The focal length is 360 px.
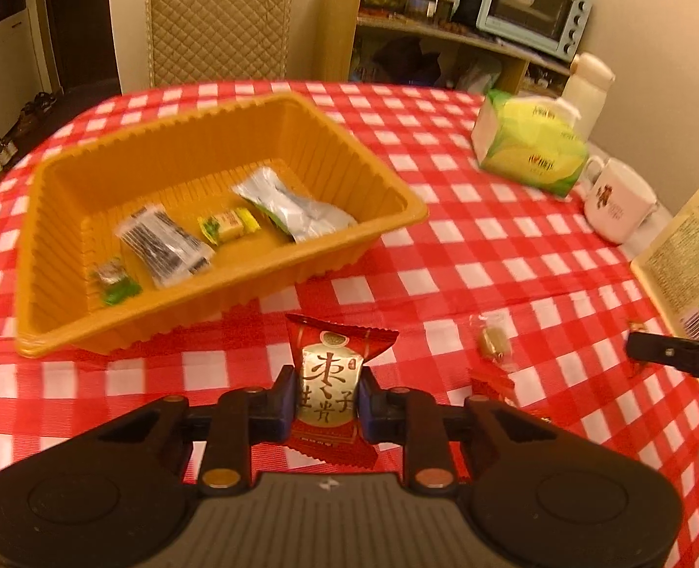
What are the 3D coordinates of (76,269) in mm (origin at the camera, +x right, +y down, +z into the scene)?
(-212, -12, 226)

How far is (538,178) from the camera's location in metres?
0.400

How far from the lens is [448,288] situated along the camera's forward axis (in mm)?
285

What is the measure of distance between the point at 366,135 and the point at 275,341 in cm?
29.6

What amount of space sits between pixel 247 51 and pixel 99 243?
0.910 meters

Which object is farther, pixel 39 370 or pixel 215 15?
pixel 215 15

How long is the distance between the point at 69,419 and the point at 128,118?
40.3cm

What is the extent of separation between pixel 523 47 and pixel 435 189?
101.6 centimetres

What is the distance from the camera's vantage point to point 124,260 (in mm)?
253

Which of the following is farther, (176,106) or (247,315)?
(176,106)

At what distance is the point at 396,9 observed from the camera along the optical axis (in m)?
0.872

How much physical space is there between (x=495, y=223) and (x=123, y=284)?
0.344 m

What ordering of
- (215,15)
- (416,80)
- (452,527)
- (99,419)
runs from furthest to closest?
(416,80)
(215,15)
(99,419)
(452,527)

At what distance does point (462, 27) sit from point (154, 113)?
98.5cm

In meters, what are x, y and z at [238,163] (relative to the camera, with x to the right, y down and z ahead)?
(-0.110, -0.121, 0.340)

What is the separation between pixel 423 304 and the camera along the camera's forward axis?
10.68 inches

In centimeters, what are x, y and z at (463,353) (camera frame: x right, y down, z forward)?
(8.3, 5.0, 25.1)

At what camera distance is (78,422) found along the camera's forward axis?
0.558ft

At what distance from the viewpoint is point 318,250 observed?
204 mm

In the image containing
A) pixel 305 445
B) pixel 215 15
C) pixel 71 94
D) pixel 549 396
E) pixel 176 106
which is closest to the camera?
pixel 305 445

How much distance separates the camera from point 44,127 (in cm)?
166.8

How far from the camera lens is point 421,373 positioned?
0.773 feet

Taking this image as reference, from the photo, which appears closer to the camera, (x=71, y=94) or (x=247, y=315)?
(x=247, y=315)
